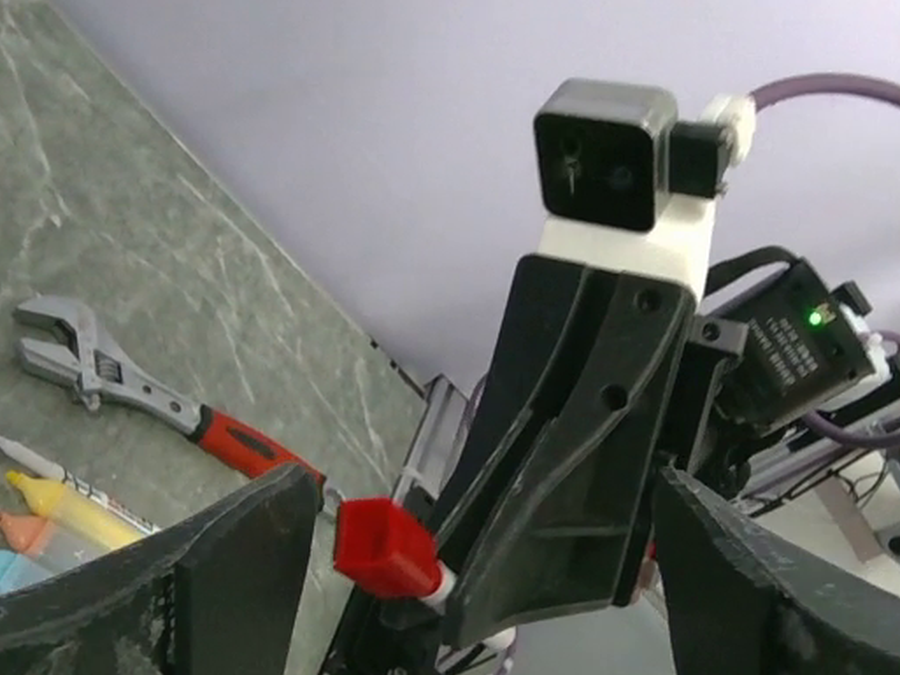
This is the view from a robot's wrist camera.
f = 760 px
In Hebrew reading order, which of the red-handled wrench at (85, 360) or the red pen cap at (383, 542) would be read last?
the red-handled wrench
Is the red-handled wrench at (85, 360)'s pixel x-coordinate less than half the image width?
yes
With a depth crop keeping only points closer than some threshold, which of the red-handled wrench at (85, 360) or the red pen cap at (383, 542) could be kept while the other is removed?
the red pen cap
Suppose we store range-from-camera for the red pen cap at (383, 542) and the red-handled wrench at (85, 360). Which gets the minimum of the two ranges, the red pen cap at (383, 542) or the red-handled wrench at (85, 360)?
the red pen cap
